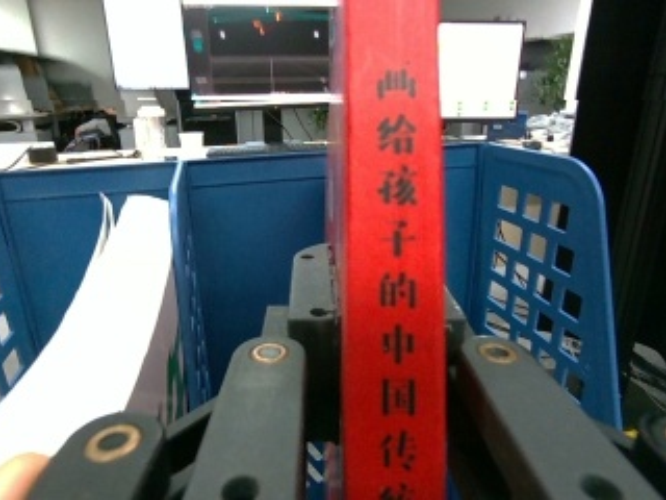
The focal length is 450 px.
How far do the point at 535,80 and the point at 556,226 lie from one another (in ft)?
13.332

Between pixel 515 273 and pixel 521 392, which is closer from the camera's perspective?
pixel 521 392

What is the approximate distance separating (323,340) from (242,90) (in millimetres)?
1683

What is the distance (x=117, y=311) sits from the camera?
0.328ft

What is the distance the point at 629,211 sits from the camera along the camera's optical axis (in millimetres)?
1208

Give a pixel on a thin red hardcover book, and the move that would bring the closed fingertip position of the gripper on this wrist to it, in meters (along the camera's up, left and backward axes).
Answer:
(392, 259), offset (0.006, -0.001, 0.056)

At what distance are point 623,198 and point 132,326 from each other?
140.8cm

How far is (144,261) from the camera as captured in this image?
13.0 cm

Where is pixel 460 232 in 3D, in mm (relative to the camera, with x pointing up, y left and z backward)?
(10, -75, -267)

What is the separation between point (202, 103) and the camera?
1.608 m

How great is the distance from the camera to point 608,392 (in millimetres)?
187

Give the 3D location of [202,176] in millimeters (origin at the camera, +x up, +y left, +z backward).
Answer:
(36, 63, -217)

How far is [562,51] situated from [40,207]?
4135mm

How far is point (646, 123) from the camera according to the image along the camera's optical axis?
3.729 feet

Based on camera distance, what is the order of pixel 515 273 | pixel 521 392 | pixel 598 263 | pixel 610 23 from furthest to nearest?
pixel 610 23 → pixel 515 273 → pixel 598 263 → pixel 521 392

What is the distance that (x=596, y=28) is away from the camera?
1.155 meters

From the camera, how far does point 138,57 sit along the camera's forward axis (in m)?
3.201

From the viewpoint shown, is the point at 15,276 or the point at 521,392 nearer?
the point at 521,392
